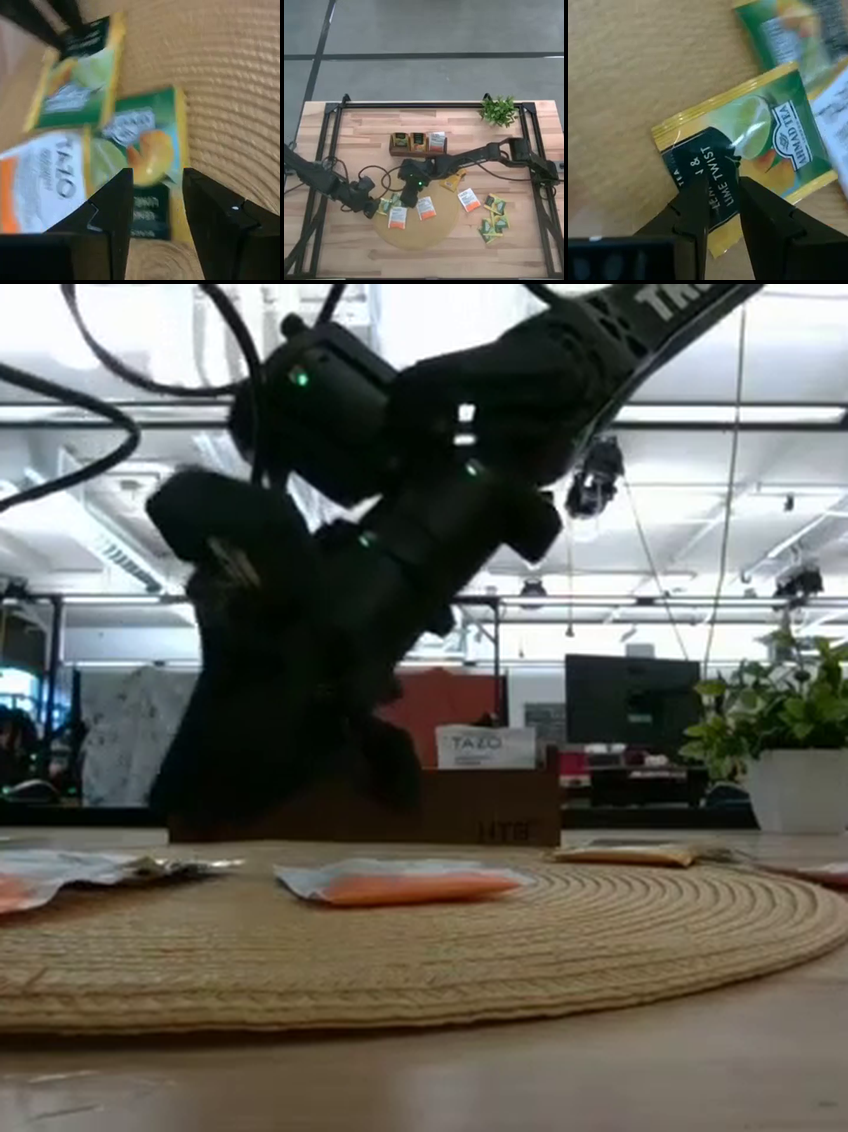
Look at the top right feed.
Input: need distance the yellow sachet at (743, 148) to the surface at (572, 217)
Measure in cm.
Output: The distance is about 7.6 cm.
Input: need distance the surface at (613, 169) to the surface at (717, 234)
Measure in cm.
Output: The distance is about 5.3 cm.
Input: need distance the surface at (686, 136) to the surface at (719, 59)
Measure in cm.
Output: The distance is about 3.9 cm.
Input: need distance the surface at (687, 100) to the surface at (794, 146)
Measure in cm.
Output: The distance is about 6.1 cm.
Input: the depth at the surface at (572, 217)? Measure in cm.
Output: 9.0 cm, roughly.
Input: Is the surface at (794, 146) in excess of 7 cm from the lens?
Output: yes
